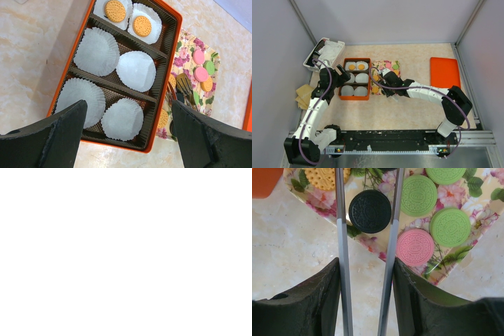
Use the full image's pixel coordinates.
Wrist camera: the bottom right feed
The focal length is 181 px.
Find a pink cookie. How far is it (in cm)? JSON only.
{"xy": [415, 247], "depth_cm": 20.6}
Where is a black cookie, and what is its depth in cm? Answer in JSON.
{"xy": [369, 211], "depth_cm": 19.2}
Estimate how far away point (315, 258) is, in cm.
22.0
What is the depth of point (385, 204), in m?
0.191
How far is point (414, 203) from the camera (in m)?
0.194
